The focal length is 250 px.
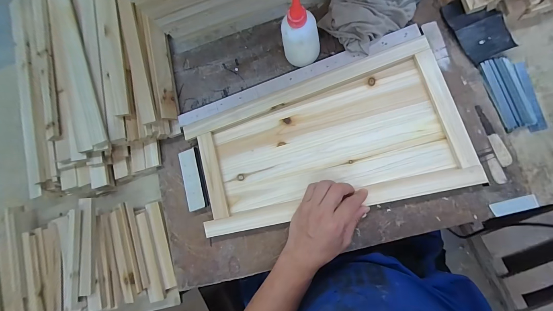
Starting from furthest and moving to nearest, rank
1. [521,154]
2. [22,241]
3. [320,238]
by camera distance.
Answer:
[22,241] > [521,154] > [320,238]

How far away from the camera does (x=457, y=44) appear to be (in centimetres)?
43.5

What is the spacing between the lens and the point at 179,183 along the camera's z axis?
483 mm

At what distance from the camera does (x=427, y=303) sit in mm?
373

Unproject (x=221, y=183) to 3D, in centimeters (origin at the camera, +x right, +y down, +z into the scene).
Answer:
(-9.8, 5.0, 45.4)

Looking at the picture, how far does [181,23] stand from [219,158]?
271 millimetres

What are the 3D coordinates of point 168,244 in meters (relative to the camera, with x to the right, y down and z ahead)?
(-0.198, 0.163, 0.468)

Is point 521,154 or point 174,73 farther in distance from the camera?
point 174,73

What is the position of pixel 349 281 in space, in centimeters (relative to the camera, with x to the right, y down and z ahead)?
(11.5, 20.0, 40.3)

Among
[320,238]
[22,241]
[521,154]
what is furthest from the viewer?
[22,241]

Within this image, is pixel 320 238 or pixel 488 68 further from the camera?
pixel 488 68

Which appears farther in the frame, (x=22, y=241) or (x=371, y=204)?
(x=22, y=241)

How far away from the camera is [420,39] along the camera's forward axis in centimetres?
43.4

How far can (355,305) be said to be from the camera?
1.134 ft

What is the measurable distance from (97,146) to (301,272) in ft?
1.363

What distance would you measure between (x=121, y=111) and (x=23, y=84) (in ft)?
0.803

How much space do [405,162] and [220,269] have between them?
36.5 cm

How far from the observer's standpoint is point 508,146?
40.2 centimetres

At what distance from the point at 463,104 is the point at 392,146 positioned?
127mm

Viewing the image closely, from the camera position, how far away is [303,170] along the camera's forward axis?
1.447ft

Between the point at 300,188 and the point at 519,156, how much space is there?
35.1cm

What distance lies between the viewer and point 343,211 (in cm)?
36.4

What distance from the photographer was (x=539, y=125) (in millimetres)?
402
